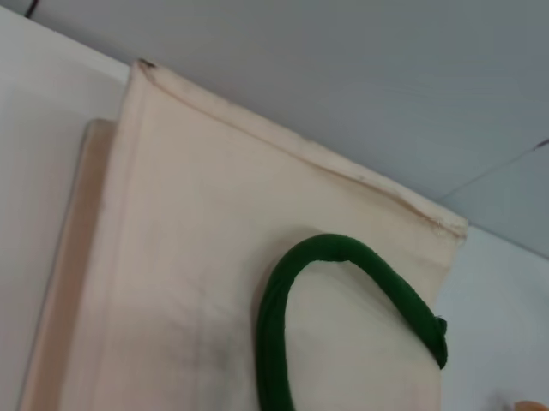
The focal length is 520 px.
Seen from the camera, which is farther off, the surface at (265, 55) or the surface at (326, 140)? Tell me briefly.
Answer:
That's the surface at (326, 140).
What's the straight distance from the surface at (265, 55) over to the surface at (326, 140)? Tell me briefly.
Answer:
Approximately 10.8 centimetres.
